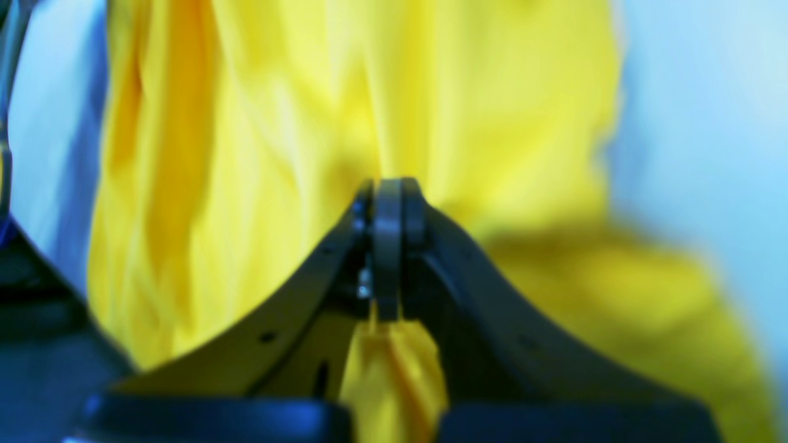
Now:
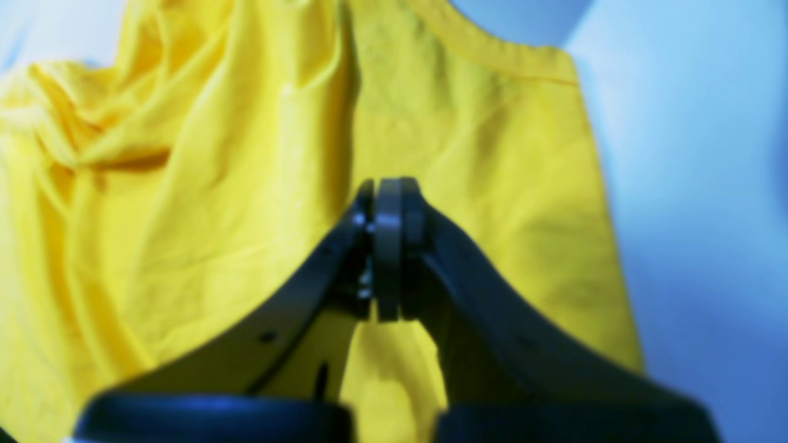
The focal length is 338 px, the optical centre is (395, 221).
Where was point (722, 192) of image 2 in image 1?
out of view
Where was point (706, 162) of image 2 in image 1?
out of view
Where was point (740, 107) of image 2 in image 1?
out of view
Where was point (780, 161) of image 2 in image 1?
out of view
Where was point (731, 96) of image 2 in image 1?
out of view
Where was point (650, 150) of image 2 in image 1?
out of view
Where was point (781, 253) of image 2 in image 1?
out of view
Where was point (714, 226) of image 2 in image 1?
out of view
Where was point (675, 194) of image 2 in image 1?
out of view
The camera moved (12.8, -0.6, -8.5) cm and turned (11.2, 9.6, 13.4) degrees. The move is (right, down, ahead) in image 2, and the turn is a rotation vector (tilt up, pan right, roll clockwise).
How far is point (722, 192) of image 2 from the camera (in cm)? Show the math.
Same point in image 1: out of view, so can't triangulate
Estimated depth ≈ 15.0 cm
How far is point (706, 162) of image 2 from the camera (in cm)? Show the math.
Same point in image 1: out of view, so can't triangulate
Estimated depth ≈ 15.2 cm
